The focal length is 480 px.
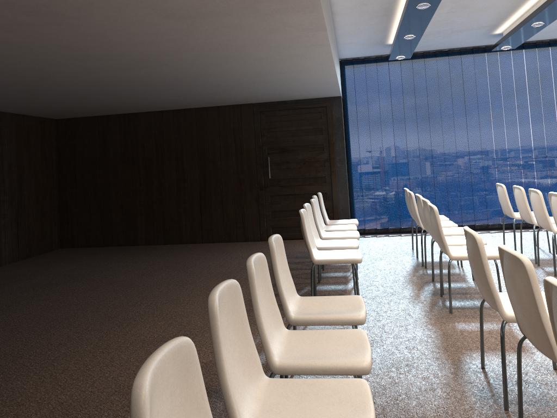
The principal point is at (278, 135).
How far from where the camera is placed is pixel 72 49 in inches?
167

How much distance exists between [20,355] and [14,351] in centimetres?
12

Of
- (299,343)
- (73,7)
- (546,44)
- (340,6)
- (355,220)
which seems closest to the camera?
(299,343)

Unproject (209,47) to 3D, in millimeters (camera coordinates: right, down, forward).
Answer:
(-641, -821, 4438)

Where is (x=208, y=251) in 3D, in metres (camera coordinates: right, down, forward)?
(-1.15, 1.88, 7.75)

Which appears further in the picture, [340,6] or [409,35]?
[409,35]

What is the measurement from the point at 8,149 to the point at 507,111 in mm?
8344

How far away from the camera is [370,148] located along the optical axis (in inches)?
333

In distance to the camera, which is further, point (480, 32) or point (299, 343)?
point (480, 32)

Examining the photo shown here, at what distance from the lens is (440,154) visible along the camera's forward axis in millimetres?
8240

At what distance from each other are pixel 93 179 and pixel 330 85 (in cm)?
489

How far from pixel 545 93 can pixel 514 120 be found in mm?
669

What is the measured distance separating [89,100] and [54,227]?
3.12 meters

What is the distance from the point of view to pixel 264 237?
8.41 m

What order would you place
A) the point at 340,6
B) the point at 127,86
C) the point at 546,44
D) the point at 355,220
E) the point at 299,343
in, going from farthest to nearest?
the point at 546,44 → the point at 355,220 → the point at 127,86 → the point at 340,6 → the point at 299,343

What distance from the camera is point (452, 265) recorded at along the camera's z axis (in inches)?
225

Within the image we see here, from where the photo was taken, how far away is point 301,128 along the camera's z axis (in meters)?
8.43

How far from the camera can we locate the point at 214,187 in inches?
338

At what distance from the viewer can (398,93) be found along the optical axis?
840 cm

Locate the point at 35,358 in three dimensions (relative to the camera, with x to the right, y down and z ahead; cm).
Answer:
(-182, 167, 356)

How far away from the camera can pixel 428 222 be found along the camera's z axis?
15.7 ft

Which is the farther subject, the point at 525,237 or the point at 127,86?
the point at 525,237

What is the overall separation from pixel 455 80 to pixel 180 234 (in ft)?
18.3
